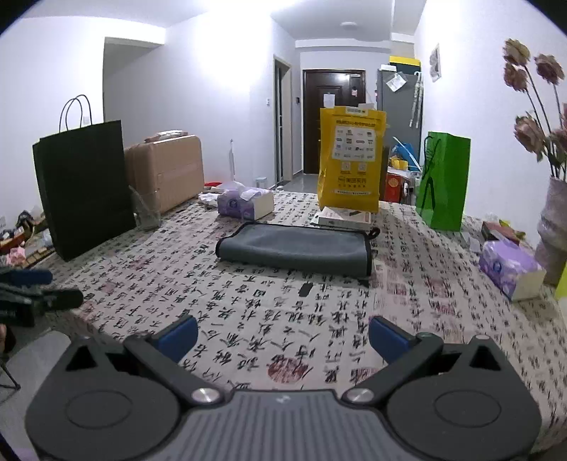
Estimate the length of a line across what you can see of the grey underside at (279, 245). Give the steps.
Physical size ≈ 27.4 cm
Endpoints: (225, 239), (367, 256)
Size in the image = √((367 − 225)² + (256 − 239)²) = 143 px
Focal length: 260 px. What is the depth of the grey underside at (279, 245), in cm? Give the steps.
Depth = focal length × physical size ÷ size in the image = 260 × 27.4 ÷ 143 = 49.8 cm
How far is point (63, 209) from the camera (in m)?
0.470
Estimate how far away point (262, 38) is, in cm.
257.6
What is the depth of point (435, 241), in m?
0.582
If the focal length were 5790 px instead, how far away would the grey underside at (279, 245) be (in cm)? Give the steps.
Depth = focal length × physical size ÷ size in the image = 5790 × 27.4 ÷ 143 = 1109.4 cm
